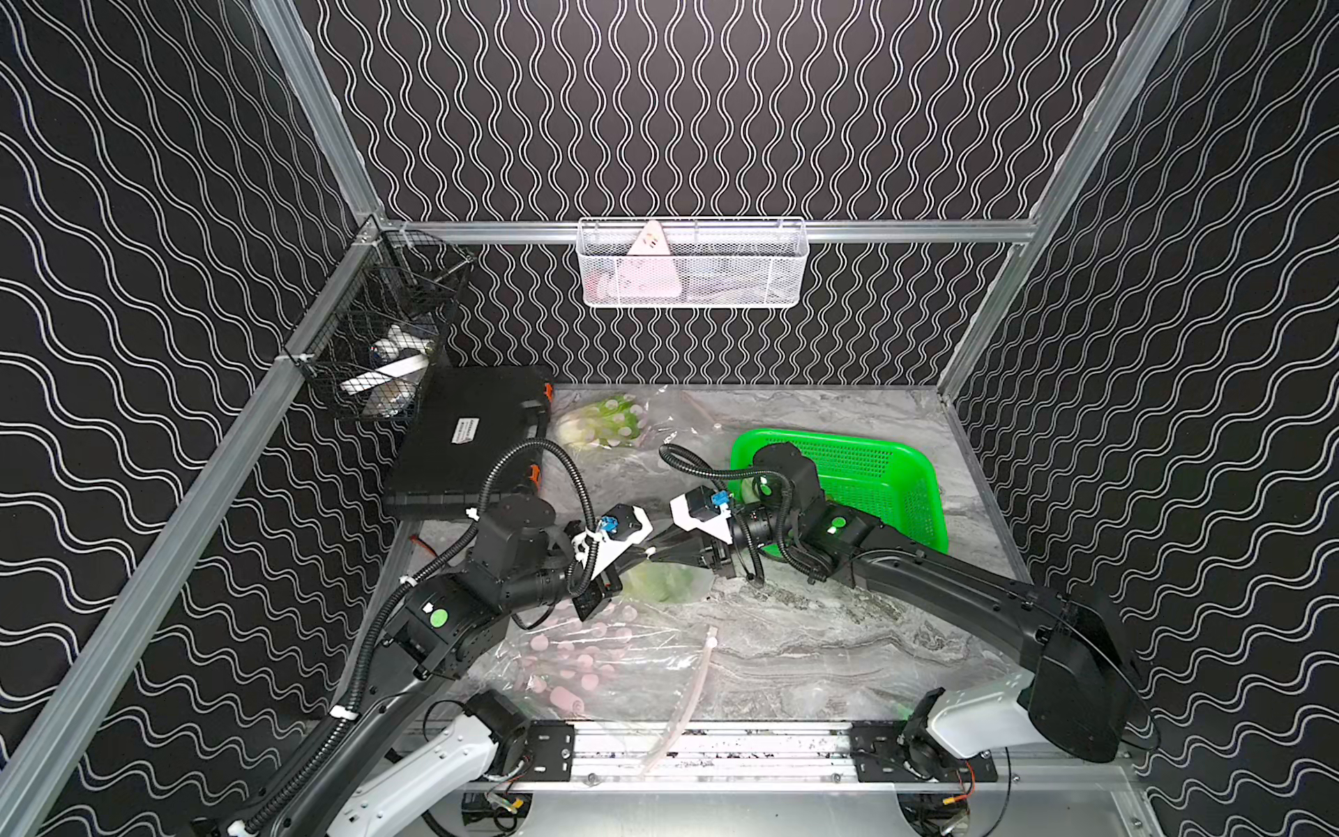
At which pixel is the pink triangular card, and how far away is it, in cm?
(649, 269), 88.2 cm
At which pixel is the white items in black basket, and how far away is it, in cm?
(399, 361), 76.5 cm
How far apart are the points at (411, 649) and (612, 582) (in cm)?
20.4
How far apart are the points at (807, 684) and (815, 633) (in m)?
0.084
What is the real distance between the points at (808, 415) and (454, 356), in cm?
82.7
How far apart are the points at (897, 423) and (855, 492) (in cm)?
23.3
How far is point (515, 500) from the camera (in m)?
0.521
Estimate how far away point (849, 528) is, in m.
0.587
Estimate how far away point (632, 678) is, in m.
0.832
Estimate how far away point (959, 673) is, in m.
0.830
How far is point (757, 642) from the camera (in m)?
0.866
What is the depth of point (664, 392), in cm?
118.3
